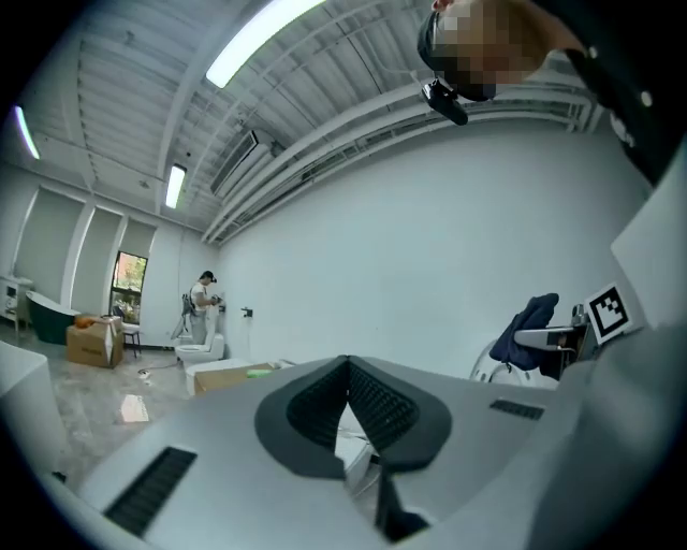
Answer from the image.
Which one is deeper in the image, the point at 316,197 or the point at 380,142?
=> The point at 316,197.
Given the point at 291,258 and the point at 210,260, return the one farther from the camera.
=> The point at 210,260.
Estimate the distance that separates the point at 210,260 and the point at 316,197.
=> 10.3 ft.
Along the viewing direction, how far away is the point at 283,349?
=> 4.7 ft.
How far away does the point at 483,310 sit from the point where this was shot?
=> 2.3 ft.
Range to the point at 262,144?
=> 3.9 ft.
